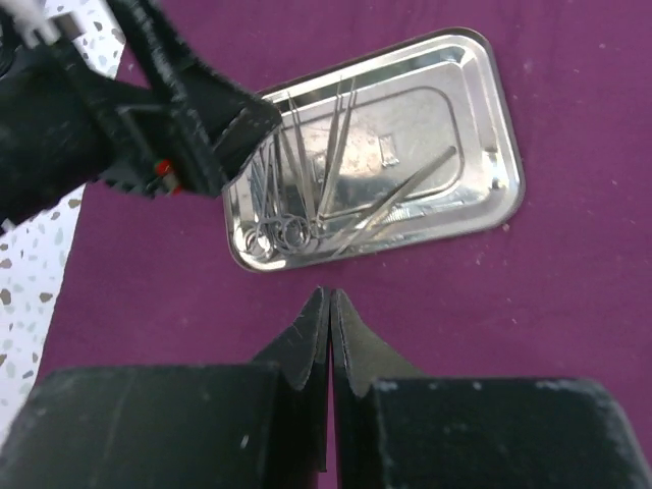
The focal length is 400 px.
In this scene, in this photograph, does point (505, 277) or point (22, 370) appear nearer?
point (505, 277)

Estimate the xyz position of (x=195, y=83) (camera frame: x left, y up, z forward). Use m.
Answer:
(0.070, 0.084, 0.199)

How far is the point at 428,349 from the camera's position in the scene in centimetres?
30.4

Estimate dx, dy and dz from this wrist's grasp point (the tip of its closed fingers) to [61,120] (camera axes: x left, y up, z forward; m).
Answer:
(0.121, 0.076, 0.029)

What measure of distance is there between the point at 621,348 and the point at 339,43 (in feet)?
1.067

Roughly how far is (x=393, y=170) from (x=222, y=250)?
168 millimetres

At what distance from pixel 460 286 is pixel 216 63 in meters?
0.310

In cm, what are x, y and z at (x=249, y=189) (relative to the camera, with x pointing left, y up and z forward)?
(7.7, 5.5, 36.1)

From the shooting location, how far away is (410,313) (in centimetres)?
31.1

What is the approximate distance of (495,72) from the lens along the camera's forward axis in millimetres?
308

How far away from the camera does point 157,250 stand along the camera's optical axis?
387 millimetres

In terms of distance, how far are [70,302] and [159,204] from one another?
0.472 ft

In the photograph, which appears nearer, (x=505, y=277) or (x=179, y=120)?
(x=179, y=120)

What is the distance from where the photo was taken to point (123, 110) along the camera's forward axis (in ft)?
0.618

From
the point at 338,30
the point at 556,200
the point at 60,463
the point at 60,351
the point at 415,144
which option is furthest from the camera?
the point at 60,351

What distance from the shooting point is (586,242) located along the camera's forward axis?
0.281 meters

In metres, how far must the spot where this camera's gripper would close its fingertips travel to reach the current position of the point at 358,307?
0.177

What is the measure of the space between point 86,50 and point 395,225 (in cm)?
41.2

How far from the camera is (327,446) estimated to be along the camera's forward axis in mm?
94

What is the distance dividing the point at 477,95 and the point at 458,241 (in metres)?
0.116

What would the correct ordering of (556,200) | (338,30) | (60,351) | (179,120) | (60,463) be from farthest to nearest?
(60,351)
(338,30)
(556,200)
(179,120)
(60,463)

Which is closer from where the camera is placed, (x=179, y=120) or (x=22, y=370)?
(x=179, y=120)

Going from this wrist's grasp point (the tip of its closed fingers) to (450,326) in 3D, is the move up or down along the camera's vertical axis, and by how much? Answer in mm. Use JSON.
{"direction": "down", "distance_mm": 39}

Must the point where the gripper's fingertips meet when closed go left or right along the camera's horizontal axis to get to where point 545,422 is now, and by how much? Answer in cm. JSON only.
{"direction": "right", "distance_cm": 1.8}

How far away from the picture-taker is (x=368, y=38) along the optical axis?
345mm

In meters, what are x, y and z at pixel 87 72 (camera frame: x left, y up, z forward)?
(0.109, 0.078, 0.174)

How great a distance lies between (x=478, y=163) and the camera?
30.7 centimetres
